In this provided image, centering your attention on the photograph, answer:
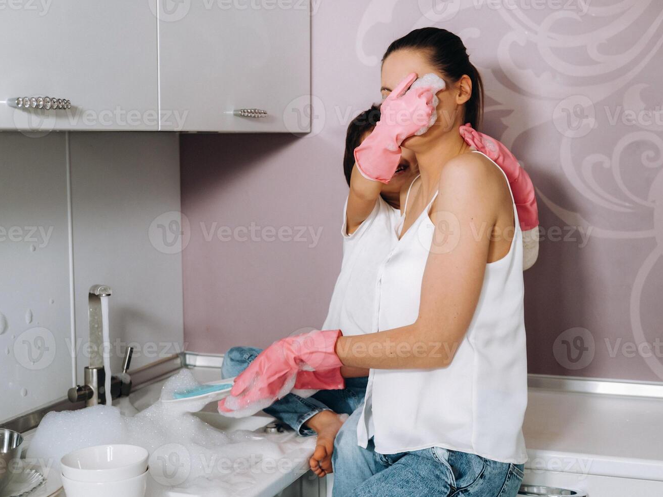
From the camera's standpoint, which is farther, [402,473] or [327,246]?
[327,246]

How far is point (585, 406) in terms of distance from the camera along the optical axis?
1.47 metres

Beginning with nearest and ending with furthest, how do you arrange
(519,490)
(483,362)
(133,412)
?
(483,362) → (519,490) → (133,412)

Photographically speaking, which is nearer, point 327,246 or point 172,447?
point 172,447

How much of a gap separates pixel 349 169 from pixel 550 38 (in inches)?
20.2

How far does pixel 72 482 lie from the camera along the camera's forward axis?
0.90m

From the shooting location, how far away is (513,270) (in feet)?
3.34

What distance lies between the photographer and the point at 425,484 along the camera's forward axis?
39.2 inches

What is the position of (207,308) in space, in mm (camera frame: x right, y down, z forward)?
(-318, 153, 1836)

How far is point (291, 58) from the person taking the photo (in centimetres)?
160

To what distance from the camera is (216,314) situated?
6.01 ft

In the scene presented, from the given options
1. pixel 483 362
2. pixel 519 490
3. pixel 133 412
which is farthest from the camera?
pixel 133 412

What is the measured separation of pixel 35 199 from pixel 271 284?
0.62 m

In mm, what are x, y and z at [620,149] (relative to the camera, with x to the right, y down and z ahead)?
(611, -208, 1498)

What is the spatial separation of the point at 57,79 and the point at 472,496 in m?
0.82

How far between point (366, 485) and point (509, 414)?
0.76ft

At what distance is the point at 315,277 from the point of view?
174cm

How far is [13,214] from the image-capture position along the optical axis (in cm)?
130

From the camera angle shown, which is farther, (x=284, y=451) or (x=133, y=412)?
(x=133, y=412)

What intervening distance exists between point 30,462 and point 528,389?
1.04m

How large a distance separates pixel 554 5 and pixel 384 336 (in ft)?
2.96

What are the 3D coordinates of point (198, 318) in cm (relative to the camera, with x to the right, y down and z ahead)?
(-34, 18, 185)

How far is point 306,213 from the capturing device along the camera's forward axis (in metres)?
1.73
